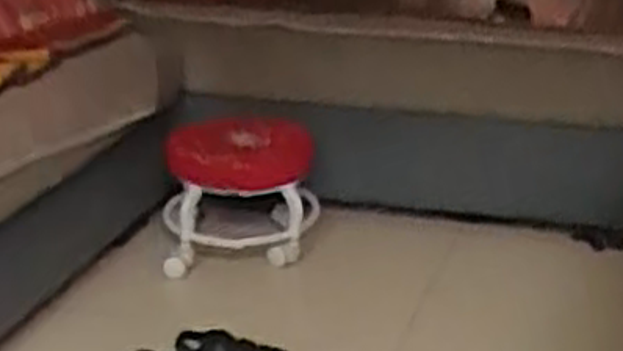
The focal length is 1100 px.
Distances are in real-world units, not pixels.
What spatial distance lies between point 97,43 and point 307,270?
1.929ft

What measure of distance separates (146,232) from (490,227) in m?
0.757

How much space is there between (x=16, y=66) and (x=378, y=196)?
808 millimetres

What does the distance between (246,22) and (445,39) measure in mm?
425

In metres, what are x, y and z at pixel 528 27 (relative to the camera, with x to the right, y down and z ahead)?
(0.459, -0.311, 2.334)

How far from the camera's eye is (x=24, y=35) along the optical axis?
2.092 meters

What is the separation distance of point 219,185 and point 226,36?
13.79 inches

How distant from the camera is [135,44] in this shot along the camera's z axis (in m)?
2.087

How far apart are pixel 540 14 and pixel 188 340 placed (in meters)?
1.061

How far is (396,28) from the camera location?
92.23 inches

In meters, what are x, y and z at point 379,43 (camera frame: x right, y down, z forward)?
(0.144, -0.276, 2.329)

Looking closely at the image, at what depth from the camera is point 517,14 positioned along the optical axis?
7.554ft

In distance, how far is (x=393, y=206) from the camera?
2.382m

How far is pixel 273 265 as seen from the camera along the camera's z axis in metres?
2.158

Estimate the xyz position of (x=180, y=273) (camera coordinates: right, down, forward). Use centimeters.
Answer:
(-25.6, 19.2, 215.4)

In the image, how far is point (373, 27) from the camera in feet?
7.657

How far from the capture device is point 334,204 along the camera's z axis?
238.9 cm

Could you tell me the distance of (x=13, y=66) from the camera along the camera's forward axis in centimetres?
196.9
